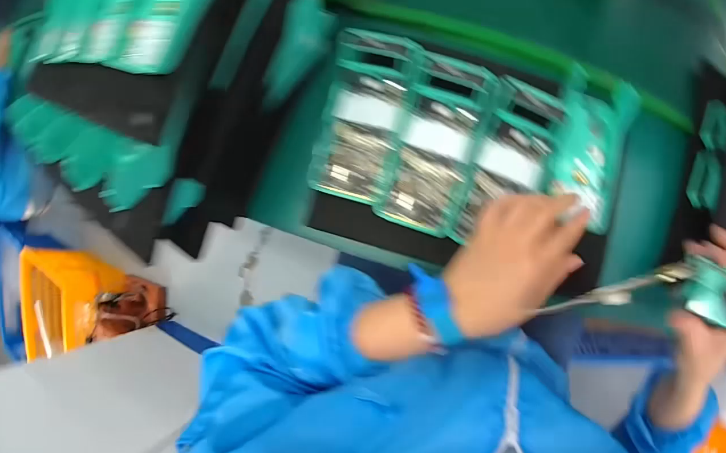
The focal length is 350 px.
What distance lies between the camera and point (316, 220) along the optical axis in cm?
39.3

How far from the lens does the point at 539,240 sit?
0.263 meters

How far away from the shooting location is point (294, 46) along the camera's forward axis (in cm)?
31.2

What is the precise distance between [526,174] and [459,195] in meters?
0.077

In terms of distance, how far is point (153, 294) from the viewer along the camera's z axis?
1.146 meters

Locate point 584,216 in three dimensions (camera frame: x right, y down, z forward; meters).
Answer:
(0.202, -0.007, 0.276)

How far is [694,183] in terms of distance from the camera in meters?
0.293

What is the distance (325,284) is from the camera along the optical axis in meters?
0.351

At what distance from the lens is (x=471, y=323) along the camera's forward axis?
0.274 meters

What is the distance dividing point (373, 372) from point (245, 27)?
1.042 feet

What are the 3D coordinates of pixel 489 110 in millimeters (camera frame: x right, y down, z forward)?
(123, -115, 315)

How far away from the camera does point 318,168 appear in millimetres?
363

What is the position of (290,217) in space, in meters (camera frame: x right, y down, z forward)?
(-0.087, -0.010, 0.414)

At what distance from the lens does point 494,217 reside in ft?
0.965
